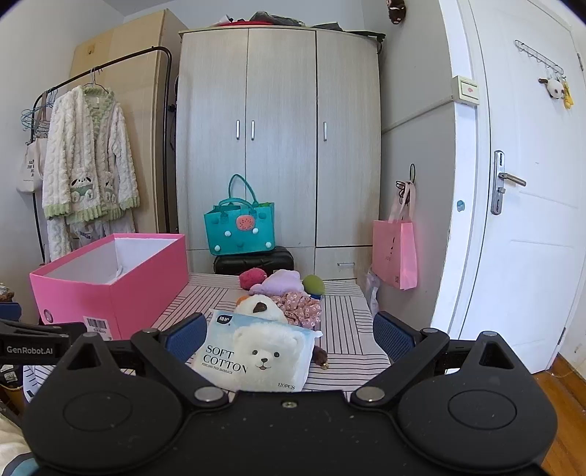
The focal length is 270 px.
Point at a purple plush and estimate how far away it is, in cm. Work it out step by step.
Position in the image: (284, 281)
Edges: (250, 287), (300, 279)
Apparent size = sqrt((300 - 250)**2 + (287 - 279)**2) = 51 px
True size ~ 9.7 cm
Depth = focal length * true size / apparent size = 270 * 9.7 / 51 = 51.4 cm
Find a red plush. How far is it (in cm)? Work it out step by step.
Position in the image: (247, 276)
Edges: (240, 284), (264, 271)
Apparent size = sqrt((264 - 240)**2 + (284 - 271)**2) = 27 px
True size ~ 5.8 cm
Depth = focal length * true size / apparent size = 270 * 5.8 / 27 = 58.0 cm
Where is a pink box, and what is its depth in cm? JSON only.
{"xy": [114, 285], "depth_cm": 30.2}
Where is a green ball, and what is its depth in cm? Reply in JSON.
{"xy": [312, 283], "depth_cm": 53.1}
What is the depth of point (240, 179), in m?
1.278
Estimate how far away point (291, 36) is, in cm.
107.8
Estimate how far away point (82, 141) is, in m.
0.866
